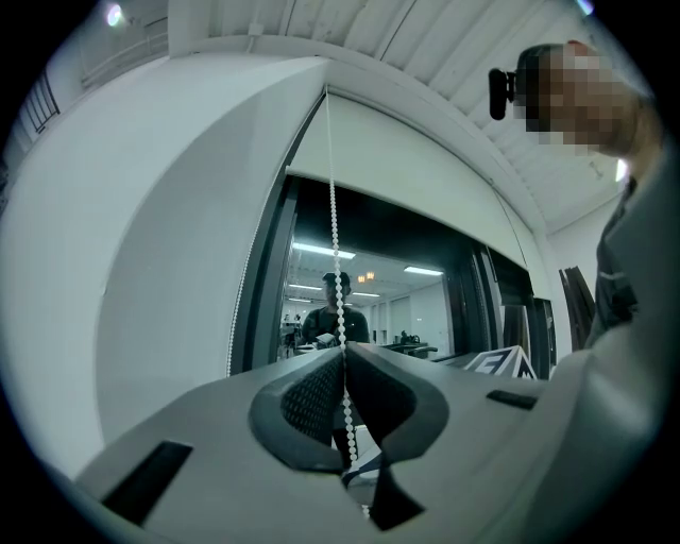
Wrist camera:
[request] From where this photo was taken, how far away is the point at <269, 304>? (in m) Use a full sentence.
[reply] The distance from the camera to the point at <269, 304> is 0.305 m.
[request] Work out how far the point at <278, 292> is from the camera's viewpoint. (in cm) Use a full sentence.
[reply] The z-distance from the camera to the point at <278, 292> is 32.6 cm.
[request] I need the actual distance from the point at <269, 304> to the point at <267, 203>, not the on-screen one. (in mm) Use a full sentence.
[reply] The distance of the point at <269, 304> from the point at <267, 203> is about 225 mm.
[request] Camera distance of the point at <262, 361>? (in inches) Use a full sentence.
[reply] The point at <262, 361> sits 10.4 in from the camera.
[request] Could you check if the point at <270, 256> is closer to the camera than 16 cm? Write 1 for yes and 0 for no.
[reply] 0
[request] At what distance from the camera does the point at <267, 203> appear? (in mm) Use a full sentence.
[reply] From the viewpoint of this photo, the point at <267, 203> is 331 mm away.
